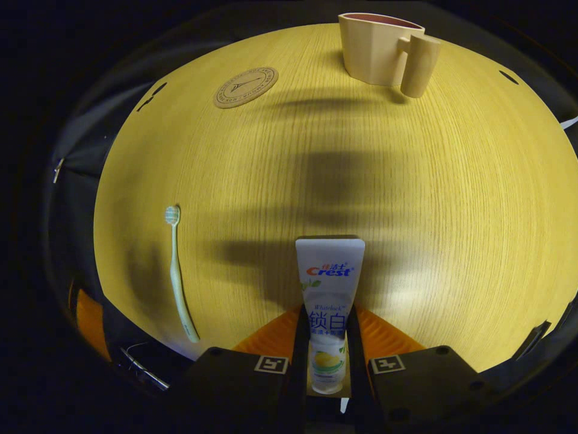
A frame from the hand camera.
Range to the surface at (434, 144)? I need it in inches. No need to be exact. The camera is 5 in from the surface at (434, 144).
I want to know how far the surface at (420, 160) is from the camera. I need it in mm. 129 mm, roughly.
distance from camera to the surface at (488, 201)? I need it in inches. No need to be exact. Depth: 4 in.
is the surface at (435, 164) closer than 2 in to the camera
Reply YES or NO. NO.
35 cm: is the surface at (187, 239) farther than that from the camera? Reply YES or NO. NO.
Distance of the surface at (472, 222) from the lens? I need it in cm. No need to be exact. The surface at (472, 222) sits about 11 cm away.
